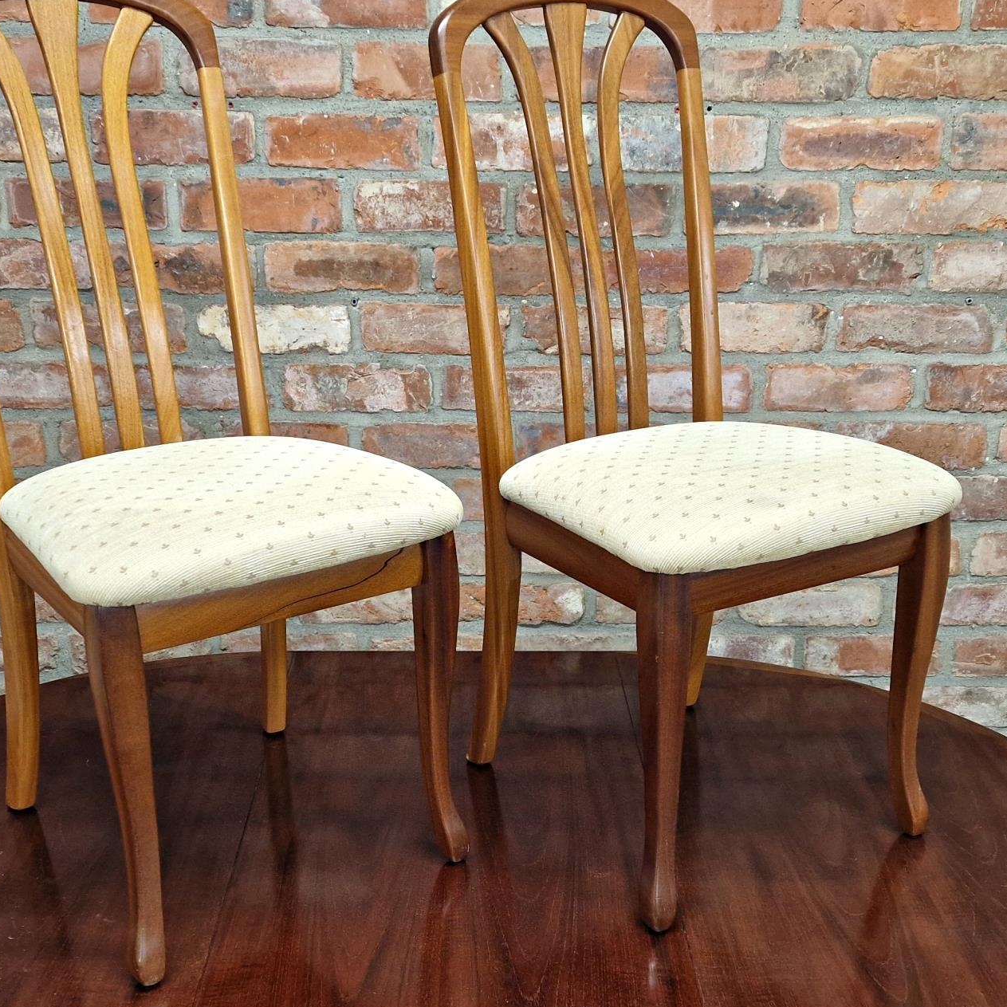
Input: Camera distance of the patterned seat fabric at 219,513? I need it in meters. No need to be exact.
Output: 1.6 meters
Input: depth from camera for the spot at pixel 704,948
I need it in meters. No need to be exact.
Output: 1.6 meters
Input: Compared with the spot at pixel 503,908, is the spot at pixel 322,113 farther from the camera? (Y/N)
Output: Y
